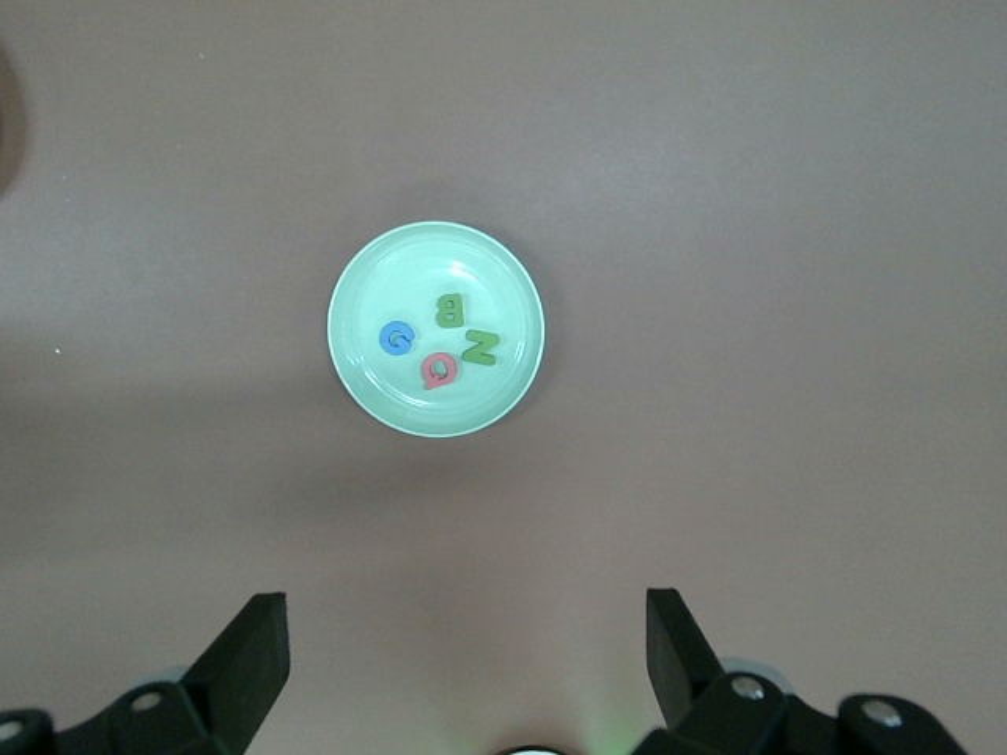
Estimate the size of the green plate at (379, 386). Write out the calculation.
Physical size ≈ 19.9 cm
Edges: (328, 330), (545, 330)
Size in pixels = 545 − 328 = 217 px
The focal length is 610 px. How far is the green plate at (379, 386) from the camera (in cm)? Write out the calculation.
Distance = focal length × physical size ÷ size in pixels = 610 × 19.9 ÷ 217 = 55.9 cm
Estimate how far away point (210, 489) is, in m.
0.615
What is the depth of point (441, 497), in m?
0.613
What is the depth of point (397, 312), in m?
0.575
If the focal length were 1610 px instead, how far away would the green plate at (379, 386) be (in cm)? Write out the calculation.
Distance = focal length × physical size ÷ size in pixels = 1610 × 19.9 ÷ 217 = 147.6 cm
